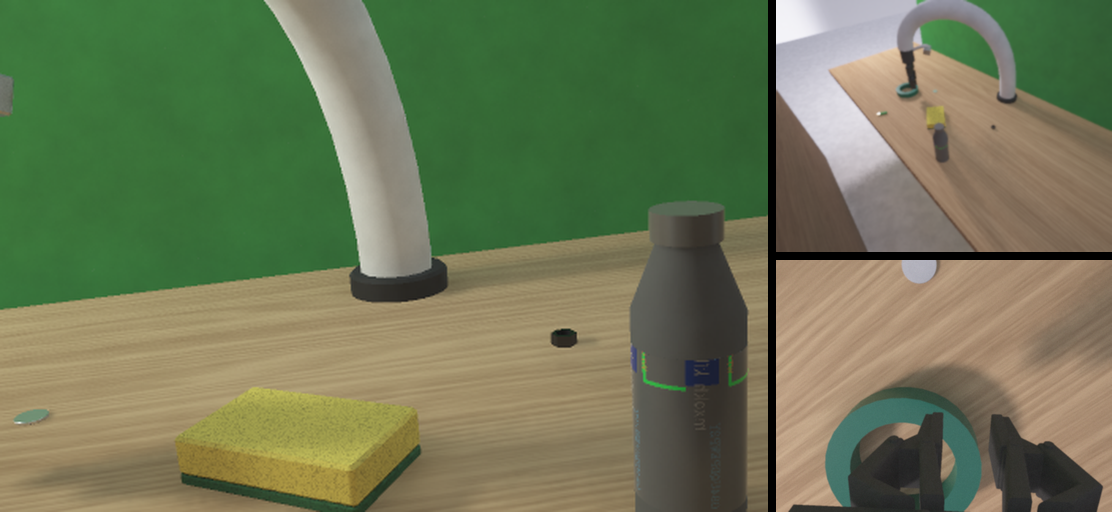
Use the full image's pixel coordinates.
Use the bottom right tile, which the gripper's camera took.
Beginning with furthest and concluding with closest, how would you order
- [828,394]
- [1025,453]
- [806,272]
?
[828,394] → [806,272] → [1025,453]

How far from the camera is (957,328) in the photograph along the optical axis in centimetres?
20.0

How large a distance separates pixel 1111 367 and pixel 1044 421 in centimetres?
6.1

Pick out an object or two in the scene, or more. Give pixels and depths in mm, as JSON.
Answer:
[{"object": "coin", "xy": [919, 270], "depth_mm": 187}]

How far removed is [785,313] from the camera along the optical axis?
198mm

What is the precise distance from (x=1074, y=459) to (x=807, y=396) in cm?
21.1

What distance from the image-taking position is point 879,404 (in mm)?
192

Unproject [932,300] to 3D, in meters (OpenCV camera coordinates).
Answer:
(-0.008, -0.057, 0.195)

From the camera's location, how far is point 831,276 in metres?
0.190

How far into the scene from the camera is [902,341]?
203 millimetres

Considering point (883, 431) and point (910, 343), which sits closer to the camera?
point (910, 343)

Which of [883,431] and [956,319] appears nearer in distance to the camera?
[956,319]

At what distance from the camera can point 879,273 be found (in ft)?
0.622

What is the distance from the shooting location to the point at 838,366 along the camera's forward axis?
209 millimetres

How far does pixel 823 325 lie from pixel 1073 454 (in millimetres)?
210

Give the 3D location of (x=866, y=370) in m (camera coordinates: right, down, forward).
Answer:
(-0.056, -0.011, 0.209)

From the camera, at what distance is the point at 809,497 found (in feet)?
0.796

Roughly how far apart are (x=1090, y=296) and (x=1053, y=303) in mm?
24
